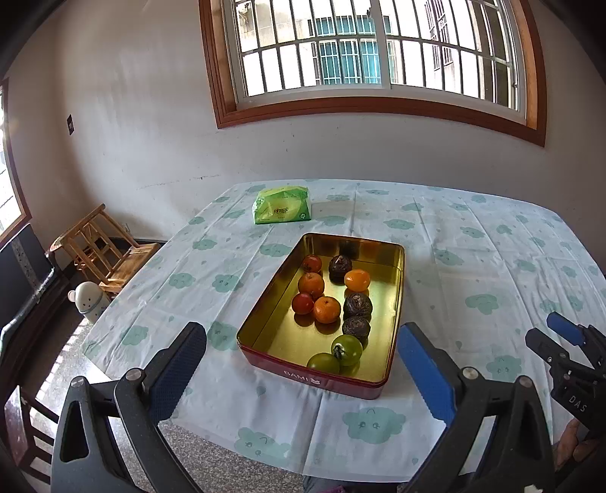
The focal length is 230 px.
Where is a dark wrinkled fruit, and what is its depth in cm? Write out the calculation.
Position in the image: (356, 305)
Opposite edges: (343, 305), (372, 306)
Apparent span = √((372 − 343)² + (306 − 305)²) = 29 px
Actual span ≈ 4.1 cm
Distance from the camera = focal length × actual span / apparent span = 230 × 4.1 / 29 = 32.5 cm
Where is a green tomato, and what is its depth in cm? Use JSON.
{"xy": [322, 361], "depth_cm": 23.6}
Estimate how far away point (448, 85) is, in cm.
70.8
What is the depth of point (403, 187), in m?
0.657
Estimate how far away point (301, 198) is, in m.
0.525
